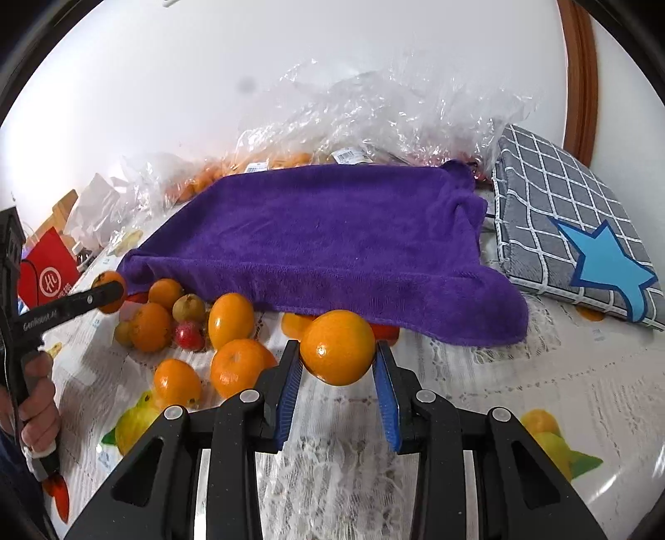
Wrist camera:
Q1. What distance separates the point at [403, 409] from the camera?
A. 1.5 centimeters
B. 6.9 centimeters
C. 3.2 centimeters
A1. B

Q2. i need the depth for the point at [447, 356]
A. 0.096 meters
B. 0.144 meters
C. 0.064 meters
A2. B

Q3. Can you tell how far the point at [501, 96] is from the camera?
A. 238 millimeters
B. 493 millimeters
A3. A

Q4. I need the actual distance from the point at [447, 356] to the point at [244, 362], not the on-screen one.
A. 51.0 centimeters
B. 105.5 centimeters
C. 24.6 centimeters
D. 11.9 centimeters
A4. D

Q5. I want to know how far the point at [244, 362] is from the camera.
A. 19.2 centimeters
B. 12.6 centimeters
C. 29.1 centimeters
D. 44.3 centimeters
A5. B

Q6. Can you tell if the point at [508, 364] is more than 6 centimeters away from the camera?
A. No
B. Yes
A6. B

